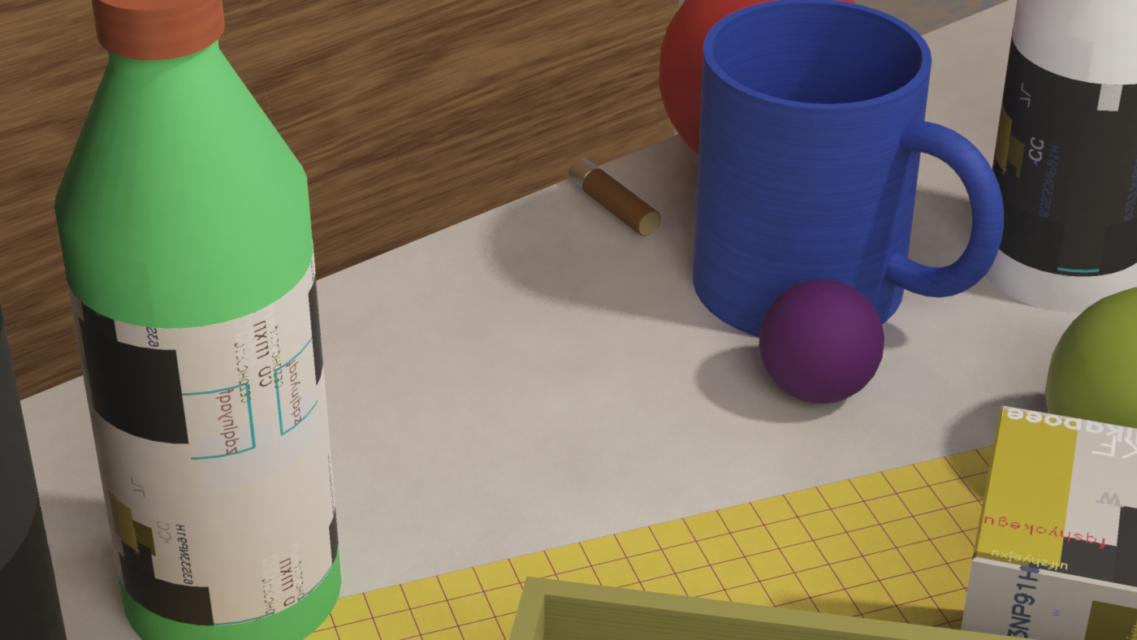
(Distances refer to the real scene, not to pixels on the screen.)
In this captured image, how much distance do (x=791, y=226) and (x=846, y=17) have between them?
81mm

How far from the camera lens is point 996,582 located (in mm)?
496

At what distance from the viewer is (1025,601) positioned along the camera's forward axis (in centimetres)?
49.7

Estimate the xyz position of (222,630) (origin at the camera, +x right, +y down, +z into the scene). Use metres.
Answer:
(-0.095, 0.085, 0.562)

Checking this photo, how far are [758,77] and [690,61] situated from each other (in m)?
0.039

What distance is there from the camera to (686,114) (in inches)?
29.38

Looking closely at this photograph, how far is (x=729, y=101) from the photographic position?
65.2cm

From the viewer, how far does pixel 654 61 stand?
1.122 m

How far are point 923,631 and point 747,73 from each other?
0.878ft

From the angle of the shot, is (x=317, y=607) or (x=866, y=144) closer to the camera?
(x=317, y=607)

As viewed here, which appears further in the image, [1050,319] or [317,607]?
[1050,319]

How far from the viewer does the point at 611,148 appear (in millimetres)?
1134

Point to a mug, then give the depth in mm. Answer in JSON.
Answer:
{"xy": [823, 161], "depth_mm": 648}

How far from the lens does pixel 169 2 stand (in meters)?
0.471

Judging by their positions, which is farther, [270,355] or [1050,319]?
[1050,319]

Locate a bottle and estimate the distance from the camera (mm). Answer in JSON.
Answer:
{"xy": [199, 337], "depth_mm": 503}

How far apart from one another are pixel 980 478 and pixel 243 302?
250 mm

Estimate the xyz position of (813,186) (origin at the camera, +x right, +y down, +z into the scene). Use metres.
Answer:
(0.078, -0.042, 0.654)

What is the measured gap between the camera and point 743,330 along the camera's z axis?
69.5 cm
